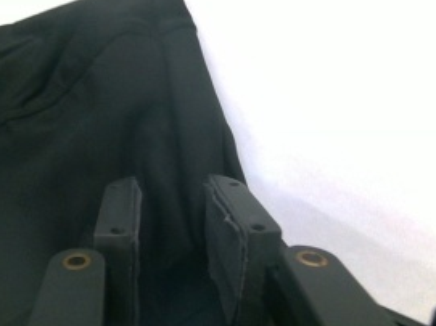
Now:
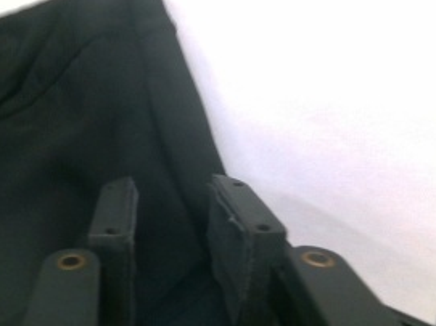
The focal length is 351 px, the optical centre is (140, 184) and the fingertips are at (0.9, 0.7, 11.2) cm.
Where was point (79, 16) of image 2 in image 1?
[103, 15]
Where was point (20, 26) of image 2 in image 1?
[44, 25]
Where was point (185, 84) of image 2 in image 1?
[203, 82]
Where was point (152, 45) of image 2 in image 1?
[172, 42]
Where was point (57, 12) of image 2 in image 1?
[81, 11]
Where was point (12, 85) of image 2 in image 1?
[36, 84]
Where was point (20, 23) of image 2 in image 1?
[44, 22]
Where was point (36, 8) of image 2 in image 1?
[61, 8]
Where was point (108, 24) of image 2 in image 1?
[131, 23]
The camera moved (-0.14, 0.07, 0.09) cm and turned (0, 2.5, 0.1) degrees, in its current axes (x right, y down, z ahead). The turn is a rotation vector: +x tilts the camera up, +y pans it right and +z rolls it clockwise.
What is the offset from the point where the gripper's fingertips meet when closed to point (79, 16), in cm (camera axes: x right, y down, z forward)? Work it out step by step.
Match in image 1: (103, 15)
Lens distortion: small
Corrected for the turn = (103, 15) rotated by (0, -2.5, -0.1) degrees = (87, 14)
Disparity in x = 87 − 79 = 8 px, too small to triangulate
Estimated depth ≈ 17.2 cm
Right of the camera = (x − centre x) × depth ÷ focal length = (79 − 140) × 17.2 ÷ 351 = -3.0 cm
Down from the camera = (y − centre y) × depth ÷ focal length = (16 − 184) × 17.2 ÷ 351 = -8.2 cm
From the fingertips = (right, down, depth) − fingertips = (-3.0, -8.2, 17.2) − (0.9, 0.7, 11.2) = (-3.9, -8.9, 6.0) cm
Between the fingers? no
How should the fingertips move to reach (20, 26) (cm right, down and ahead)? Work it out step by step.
Match in image 1: (44, 25)
Lens distortion: small
Corrected for the turn = (44, 25) rotated by (0, -2.5, -0.1) degrees = (27, 23)
Disparity in x = 27 − 20 = 7 px, too small to triangulate
Estimated depth ≈ 17.5 cm
Right of the camera ≈ -6.1 cm
Down from the camera ≈ -8.0 cm
From the fingertips = (right, down, depth) − fingertips = (-6.1, -8.0, 17.5) − (0.9, 0.7, 11.2) = (-7.0, -8.7, 6.3) cm
Between the fingers? no
